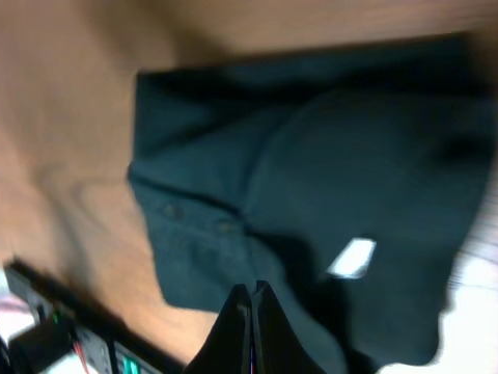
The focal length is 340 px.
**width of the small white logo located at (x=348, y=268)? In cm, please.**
Just about 1.6 centimeters.

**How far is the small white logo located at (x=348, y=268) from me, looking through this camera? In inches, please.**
Looks like 7.8 inches.

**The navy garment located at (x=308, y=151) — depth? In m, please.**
Approximately 0.184 meters.

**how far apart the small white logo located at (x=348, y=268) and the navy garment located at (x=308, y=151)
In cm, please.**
My estimate is 7.4 centimeters.

